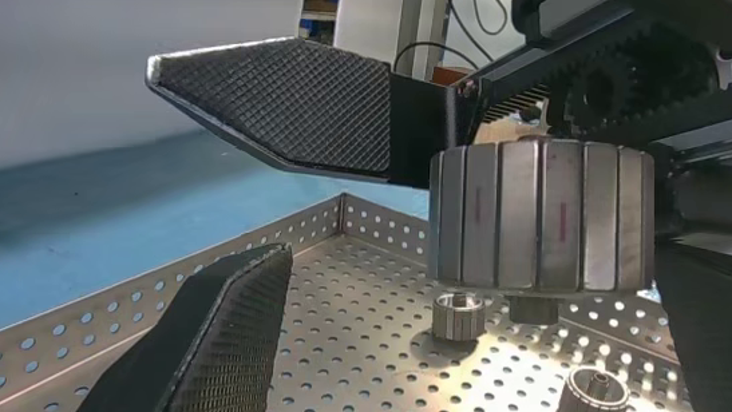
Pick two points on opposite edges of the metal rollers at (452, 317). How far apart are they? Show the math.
True span ≈ 3.4 cm
Opposite edges: (433, 316), (485, 319)
Span in pixels = √((485 - 433)² + (319 - 316)²) = 52 px
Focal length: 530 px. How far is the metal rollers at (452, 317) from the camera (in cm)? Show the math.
Depth = focal length · true span / span in pixels = 530 · 3.4 / 52 = 34.7 cm
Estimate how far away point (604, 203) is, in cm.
8.1
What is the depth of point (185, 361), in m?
0.062
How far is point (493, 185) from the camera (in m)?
0.085
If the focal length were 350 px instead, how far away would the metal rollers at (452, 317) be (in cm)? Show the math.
Depth = focal length · true span / span in pixels = 350 · 3.4 / 52 = 22.9 cm
